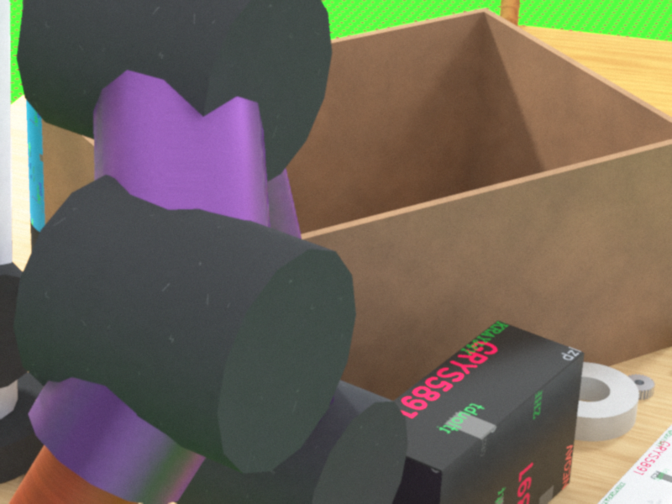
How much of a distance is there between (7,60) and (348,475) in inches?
12.97

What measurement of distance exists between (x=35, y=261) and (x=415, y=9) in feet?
11.41

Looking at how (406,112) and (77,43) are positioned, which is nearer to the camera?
(77,43)

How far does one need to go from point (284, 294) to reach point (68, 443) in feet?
0.37

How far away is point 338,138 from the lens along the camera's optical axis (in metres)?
1.59

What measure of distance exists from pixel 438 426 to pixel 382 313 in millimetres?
136

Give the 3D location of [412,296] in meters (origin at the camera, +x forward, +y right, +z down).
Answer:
(1.348, 0.050, 0.029)

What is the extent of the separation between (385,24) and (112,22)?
130.81 inches

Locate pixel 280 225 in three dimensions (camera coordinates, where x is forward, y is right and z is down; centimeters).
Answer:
(100.7, -2.7, -1.3)

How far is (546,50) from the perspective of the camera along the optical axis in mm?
1555

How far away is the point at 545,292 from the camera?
1.41 metres

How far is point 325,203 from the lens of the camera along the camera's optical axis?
161.3 centimetres

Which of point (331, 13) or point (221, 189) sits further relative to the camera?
point (331, 13)

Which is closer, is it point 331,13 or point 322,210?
point 322,210

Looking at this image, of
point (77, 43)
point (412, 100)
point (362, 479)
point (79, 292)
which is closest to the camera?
point (79, 292)

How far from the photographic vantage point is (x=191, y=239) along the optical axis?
33.17 inches

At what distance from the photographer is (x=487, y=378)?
1272 mm

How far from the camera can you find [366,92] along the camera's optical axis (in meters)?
1.59

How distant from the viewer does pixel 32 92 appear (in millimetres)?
951

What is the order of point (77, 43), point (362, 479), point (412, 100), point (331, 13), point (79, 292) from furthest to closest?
point (331, 13), point (412, 100), point (362, 479), point (77, 43), point (79, 292)

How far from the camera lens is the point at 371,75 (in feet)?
5.19

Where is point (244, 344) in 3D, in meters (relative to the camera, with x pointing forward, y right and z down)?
(0.819, -0.036, 0.037)

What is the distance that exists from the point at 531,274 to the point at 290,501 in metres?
0.36
